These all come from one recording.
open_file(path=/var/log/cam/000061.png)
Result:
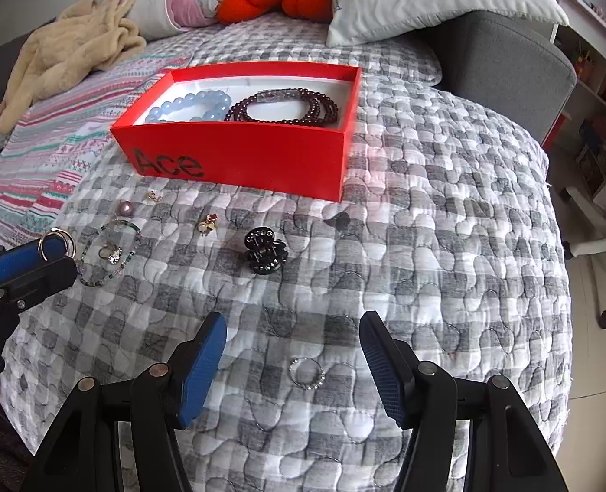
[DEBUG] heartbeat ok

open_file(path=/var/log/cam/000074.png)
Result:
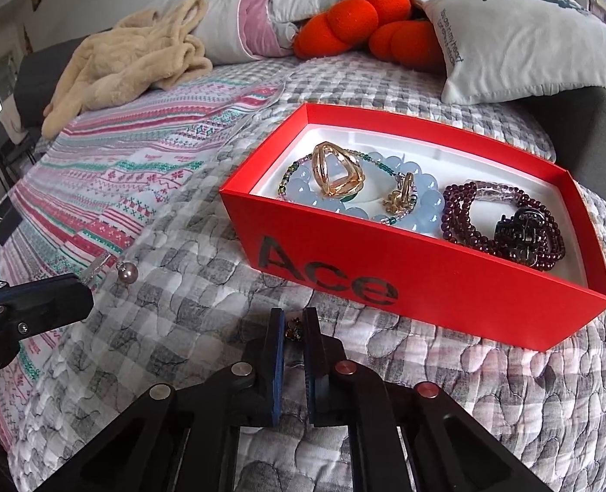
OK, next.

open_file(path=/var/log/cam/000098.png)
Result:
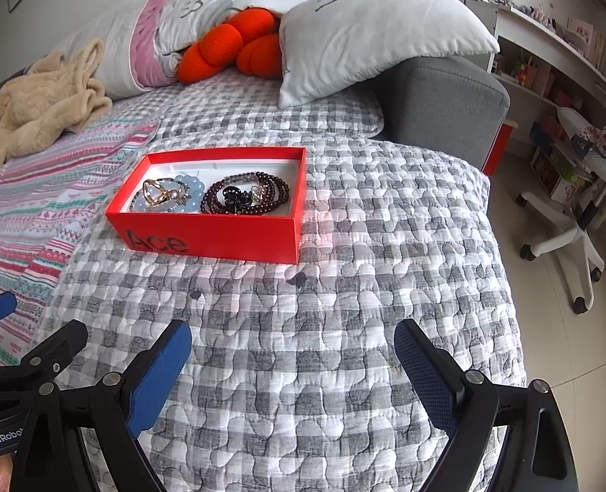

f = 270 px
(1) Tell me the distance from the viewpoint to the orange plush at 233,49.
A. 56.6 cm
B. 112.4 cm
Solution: A.
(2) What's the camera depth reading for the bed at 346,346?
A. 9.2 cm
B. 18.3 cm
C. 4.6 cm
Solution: B.
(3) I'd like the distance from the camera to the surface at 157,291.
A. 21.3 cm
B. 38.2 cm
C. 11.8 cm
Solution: A.
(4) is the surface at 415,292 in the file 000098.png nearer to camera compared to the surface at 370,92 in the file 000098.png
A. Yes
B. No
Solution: A.
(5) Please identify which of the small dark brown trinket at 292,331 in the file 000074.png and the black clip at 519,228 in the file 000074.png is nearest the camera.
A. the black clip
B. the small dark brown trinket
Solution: A.
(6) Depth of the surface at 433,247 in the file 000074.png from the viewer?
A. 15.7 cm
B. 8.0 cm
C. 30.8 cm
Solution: B.
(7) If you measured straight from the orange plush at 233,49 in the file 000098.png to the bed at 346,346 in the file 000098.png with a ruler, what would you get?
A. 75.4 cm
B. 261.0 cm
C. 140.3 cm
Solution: A.
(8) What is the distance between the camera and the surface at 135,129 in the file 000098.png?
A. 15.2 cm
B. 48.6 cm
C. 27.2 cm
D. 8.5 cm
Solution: B.
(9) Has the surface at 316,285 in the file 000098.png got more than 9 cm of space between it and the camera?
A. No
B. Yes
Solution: B.
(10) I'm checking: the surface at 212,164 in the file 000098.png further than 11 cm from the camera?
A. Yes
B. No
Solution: A.
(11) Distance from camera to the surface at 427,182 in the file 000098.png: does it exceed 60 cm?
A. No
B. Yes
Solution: A.
